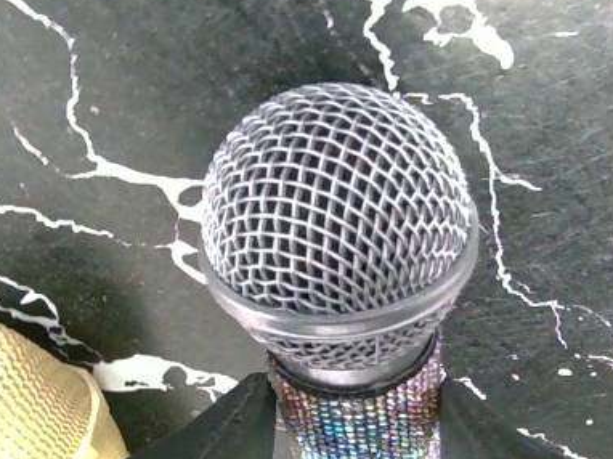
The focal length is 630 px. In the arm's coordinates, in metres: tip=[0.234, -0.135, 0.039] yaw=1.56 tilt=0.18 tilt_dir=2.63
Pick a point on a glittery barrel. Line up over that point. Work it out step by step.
Glittery barrel: pixel (366, 450)
Where the gripper would land: (355, 391)
Gap right in the picture ~ 0.001 m
Gap up in the picture ~ 0.002 m
Picture right, in the arm's axes = (cos(yaw), sin(yaw)) = (cos(1.56), sin(1.56)) = (0.011, 1.000)
Picture up, in the arm's axes = (-sin(yaw), cos(yaw)) = (-1.000, 0.011)
Move = gap right * picture right + gap up * picture up = 0.001 * (0.011, 1.000) + 0.002 * (-1.000, 0.011) = (-0.002, 0.001) m
Target = tip + move = (0.234, -0.135) + (-0.002, 0.001) = (0.232, -0.134) m
Distance to move = sqrt((-0.002)**2 + 0.001**2) = 0.002 m
Lined up already (within 0.02 m)? 0.002 < 0.02, so yes
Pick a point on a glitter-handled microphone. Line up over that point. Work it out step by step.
Glitter-handled microphone: pixel (341, 228)
Where the gripper would land: (355, 391)
Gap right in the picture ~ -0.004 m
Gap up in the picture ~ 0.057 m
Picture right, in the arm's axes = (cos(yaw), sin(yaw)) = (cos(1.56), sin(1.56)) = (0.011, 1.000)
Picture up, in the arm's axes = (-sin(yaw), cos(yaw)) = (-1.000, 0.011)
Move = gap right * picture right + gap up * picture up = -0.004 * (0.011, 1.000) + 0.057 * (-1.000, 0.011) = (-0.057, -0.003) m
Target = tip + move = (0.234, -0.135) + (-0.057, -0.003) = (0.177, -0.138) m
Distance to move = sqrt((-0.057)**2 + (-0.003)**2) = 0.057 m
Lined up already (within 0.02 m)? 0.057 >= 0.02, so no
